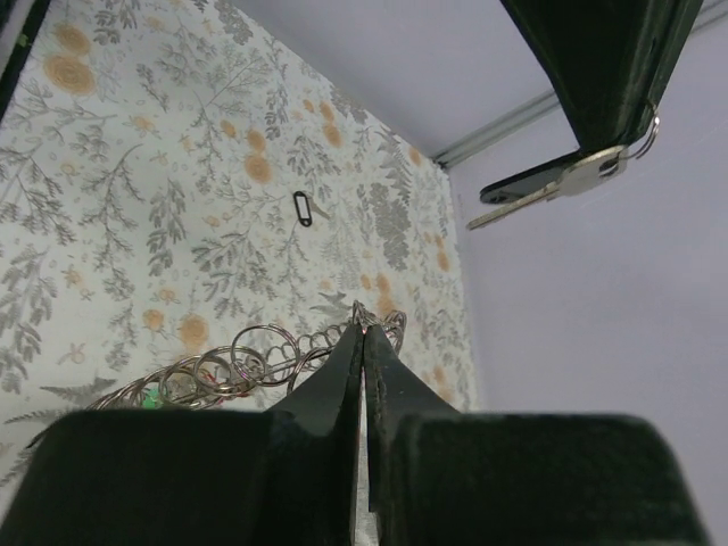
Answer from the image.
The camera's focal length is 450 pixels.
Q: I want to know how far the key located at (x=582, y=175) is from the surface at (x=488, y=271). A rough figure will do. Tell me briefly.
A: Somewhere around 73 cm.
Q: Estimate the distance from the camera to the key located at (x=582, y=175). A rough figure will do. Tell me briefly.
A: Roughly 14 cm from the viewpoint.
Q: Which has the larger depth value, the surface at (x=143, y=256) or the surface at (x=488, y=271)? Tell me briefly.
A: The surface at (x=488, y=271) is farther.
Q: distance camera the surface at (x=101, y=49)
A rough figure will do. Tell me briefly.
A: Close to 43 cm.
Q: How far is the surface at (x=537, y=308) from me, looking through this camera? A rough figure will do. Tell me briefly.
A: I'd estimate 76 cm.
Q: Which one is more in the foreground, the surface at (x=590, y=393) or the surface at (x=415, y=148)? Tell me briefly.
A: The surface at (x=590, y=393), by the look of it.
